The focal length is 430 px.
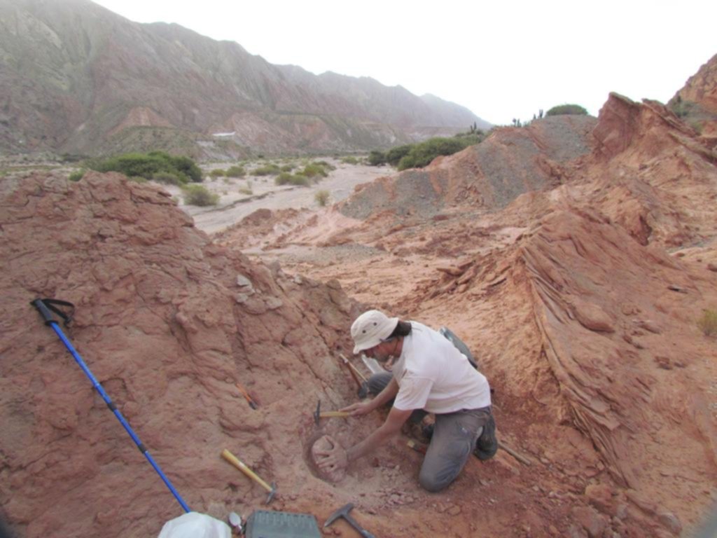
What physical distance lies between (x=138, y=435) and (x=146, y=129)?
40034mm

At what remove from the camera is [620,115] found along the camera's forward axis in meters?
13.5

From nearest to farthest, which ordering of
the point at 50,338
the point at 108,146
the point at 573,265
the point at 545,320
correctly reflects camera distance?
the point at 50,338, the point at 545,320, the point at 573,265, the point at 108,146

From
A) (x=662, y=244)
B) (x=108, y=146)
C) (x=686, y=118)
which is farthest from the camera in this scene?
(x=108, y=146)

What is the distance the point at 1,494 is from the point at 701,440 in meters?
4.18

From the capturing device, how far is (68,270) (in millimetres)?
2260

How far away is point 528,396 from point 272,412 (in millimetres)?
2075

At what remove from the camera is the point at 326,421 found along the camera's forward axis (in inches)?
107

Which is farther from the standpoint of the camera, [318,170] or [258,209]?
[318,170]

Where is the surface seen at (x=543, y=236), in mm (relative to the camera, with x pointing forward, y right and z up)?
(4828, 2059, 362)

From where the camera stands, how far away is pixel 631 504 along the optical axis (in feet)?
8.74

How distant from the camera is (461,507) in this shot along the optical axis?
2.42 metres

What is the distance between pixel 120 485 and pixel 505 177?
14.6 metres

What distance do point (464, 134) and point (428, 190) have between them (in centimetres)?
1949

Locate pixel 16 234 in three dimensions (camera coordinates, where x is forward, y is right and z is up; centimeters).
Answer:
(221, -174, 18)

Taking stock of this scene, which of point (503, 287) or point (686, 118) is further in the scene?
point (686, 118)

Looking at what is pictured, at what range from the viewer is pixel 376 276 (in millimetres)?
7926

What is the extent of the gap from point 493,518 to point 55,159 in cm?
3518

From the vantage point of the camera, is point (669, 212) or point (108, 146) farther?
point (108, 146)

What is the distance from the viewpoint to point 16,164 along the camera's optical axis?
24.6 meters

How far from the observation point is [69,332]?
6.95 ft

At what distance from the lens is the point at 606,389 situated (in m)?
3.33

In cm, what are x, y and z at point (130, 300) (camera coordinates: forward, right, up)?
(239, -126, -18)
